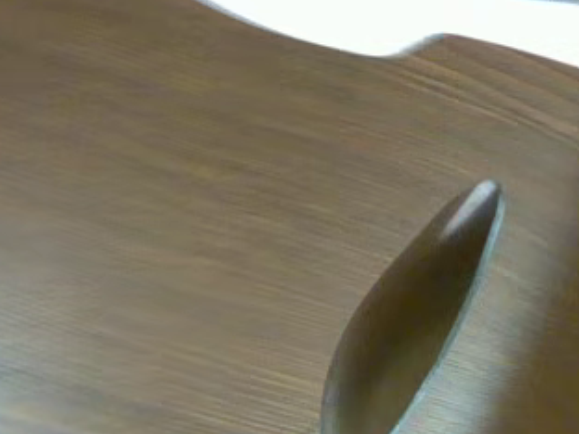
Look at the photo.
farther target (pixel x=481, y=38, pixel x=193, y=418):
pixel x=193, y=418
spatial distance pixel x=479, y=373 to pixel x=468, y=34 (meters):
0.112
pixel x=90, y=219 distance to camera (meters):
0.195
